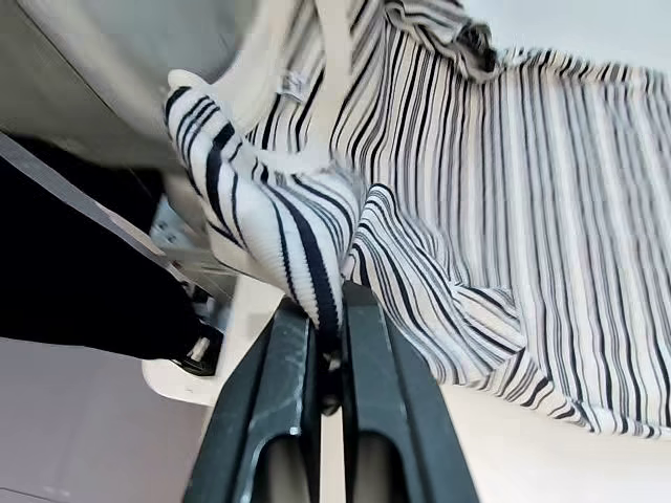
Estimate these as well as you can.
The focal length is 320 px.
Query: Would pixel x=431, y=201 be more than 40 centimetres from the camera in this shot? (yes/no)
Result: no
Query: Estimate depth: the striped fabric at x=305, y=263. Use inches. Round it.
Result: 3
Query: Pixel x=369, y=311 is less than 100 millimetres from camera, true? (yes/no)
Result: yes
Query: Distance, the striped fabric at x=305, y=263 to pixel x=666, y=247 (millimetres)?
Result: 290
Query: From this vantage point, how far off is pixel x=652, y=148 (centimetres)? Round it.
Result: 25
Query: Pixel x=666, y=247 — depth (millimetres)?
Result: 226
